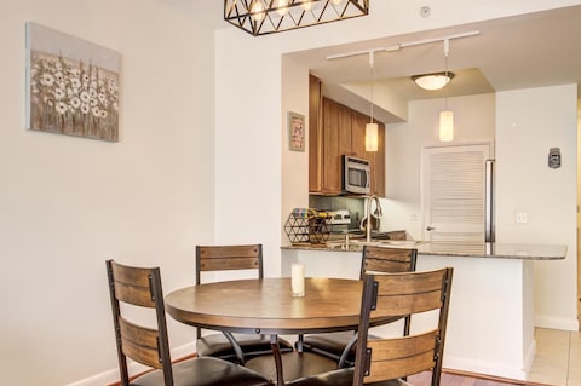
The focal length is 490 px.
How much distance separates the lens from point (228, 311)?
5.66ft

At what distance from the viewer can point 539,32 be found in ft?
10.1

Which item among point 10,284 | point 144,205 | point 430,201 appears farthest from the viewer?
point 430,201

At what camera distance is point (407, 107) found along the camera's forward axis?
6.06 m

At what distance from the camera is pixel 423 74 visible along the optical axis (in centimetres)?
436

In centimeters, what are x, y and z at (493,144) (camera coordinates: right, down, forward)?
(233, -56, 552)

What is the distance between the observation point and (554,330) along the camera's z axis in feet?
13.9

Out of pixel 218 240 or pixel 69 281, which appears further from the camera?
pixel 218 240

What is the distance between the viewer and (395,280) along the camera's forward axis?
1483 mm

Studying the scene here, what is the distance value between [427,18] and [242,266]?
6.24 feet

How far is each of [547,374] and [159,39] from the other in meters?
3.41

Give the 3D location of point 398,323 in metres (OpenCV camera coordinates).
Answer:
(0.79, 0.95, 3.48)

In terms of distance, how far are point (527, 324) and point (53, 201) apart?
3002mm

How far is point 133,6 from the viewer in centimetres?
329

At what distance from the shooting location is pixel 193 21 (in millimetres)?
3744

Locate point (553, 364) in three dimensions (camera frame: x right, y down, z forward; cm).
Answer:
(183, 120, 324)

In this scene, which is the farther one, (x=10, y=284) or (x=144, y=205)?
(x=144, y=205)

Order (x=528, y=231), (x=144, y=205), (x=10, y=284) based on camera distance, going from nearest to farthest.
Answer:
(x=10, y=284)
(x=144, y=205)
(x=528, y=231)

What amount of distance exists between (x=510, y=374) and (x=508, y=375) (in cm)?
1

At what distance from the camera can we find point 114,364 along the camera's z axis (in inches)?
121

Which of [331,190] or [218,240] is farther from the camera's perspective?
[331,190]

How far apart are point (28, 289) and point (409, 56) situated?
9.36 feet

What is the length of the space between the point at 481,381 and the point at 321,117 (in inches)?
106
